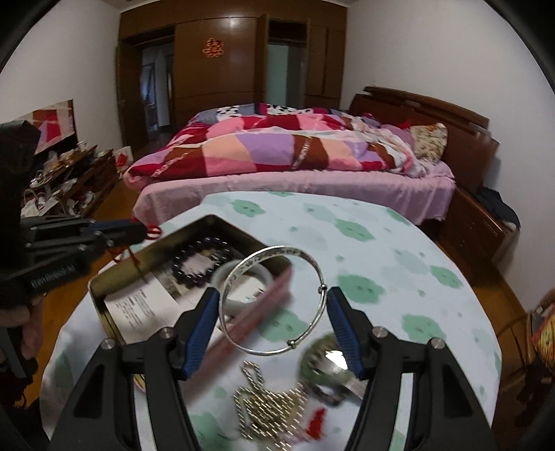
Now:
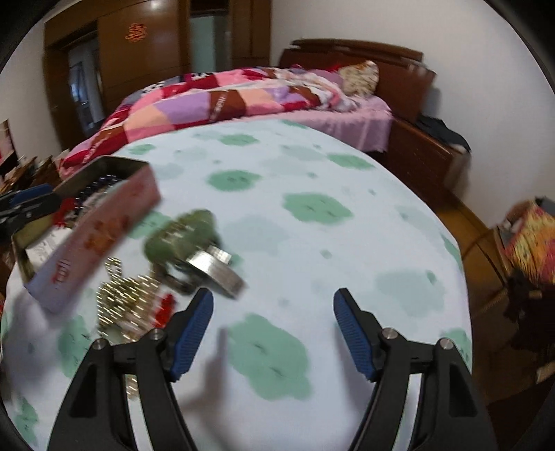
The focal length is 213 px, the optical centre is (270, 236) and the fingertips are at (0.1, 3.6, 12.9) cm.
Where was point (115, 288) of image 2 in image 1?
[268, 403]
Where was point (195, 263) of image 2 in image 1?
[351, 387]
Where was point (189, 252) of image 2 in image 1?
[347, 379]
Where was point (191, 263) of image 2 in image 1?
[346, 386]
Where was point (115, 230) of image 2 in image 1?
[249, 329]
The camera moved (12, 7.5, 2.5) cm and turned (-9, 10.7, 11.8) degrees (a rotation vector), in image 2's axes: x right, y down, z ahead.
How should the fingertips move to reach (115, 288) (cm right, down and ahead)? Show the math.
Same point in image 1: (268, 403)
Lens distortion: too large to triangulate
Depth by eye: about 13.1 cm
Right of the camera: about -12.2 cm
Down from the camera: about 4.1 cm
From the fingertips = (right, down, depth) - fingertips = (-12.2, 4.1, 13.1) - (0.1, 3.6, 12.9) = (-12.3, 0.5, 0.2) cm
Between the fingers? no
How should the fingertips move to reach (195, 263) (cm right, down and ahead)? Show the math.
Same point in image 1: (351, 387)
Lens distortion: too large to triangulate
Depth by eye: about 14.9 cm
Right of the camera: about -5.5 cm
Down from the camera: about 1.9 cm
From the fingertips = (right, down, depth) - fingertips = (-5.5, 1.9, 14.9) - (0.1, 3.6, 12.9) = (-5.6, -1.7, 2.0) cm
Between the fingers? no
